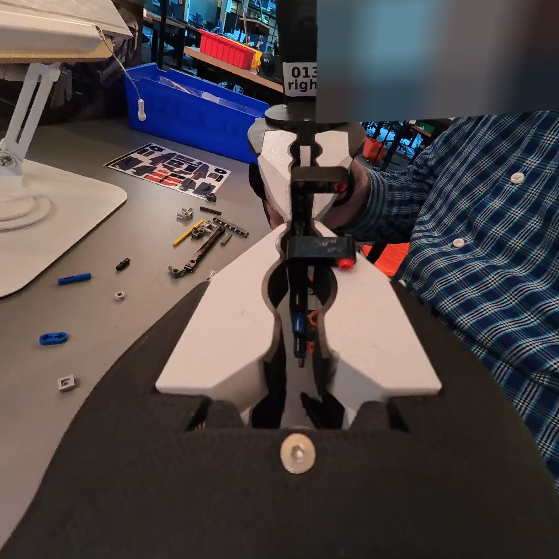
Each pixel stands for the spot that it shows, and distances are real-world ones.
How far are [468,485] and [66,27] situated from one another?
1.219 feet

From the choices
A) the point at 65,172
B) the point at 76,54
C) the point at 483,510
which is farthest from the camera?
the point at 65,172

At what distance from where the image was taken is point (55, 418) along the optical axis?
0.195 m

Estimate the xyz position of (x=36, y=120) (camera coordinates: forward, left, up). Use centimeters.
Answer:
(31.2, 25.9, 17.4)

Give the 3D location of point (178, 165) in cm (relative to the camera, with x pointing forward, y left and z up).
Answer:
(51.5, 18.1, 21.0)

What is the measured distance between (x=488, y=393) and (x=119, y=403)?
0.259 feet

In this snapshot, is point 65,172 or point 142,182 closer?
point 65,172

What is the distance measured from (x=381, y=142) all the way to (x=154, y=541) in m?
4.885

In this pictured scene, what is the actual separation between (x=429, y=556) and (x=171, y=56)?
5815 mm

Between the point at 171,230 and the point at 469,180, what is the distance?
34.8 centimetres

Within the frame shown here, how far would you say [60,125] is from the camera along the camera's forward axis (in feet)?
1.614

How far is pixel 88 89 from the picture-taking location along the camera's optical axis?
50.6 centimetres

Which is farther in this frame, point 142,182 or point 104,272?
point 142,182

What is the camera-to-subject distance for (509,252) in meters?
0.231

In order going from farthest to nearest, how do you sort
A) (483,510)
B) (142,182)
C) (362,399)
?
(142,182) > (362,399) > (483,510)

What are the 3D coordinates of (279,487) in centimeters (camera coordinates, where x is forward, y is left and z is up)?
(4.9, 0.0, -3.2)

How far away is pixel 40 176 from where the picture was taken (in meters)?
0.364

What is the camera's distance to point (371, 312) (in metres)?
0.082

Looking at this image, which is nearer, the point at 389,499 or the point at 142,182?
the point at 389,499

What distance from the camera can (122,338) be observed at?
9.67 inches

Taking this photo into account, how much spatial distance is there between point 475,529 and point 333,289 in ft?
0.195

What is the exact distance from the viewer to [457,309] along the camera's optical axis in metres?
0.245

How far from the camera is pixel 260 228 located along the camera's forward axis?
440 mm
